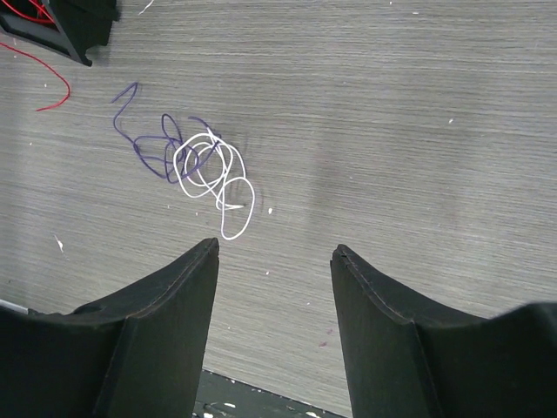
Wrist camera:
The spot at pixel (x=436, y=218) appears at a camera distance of 0.285 metres.
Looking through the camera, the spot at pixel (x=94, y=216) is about 0.393 metres away.
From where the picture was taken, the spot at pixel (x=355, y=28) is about 0.285 metres away.
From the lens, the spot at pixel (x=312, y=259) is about 0.322 metres away.
